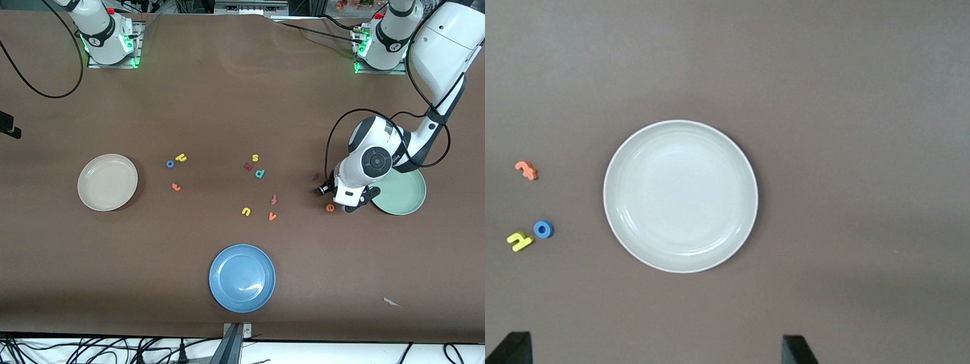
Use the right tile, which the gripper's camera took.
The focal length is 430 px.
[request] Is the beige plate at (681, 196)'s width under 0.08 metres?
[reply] nope
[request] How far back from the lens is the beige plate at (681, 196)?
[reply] 56.2 centimetres.
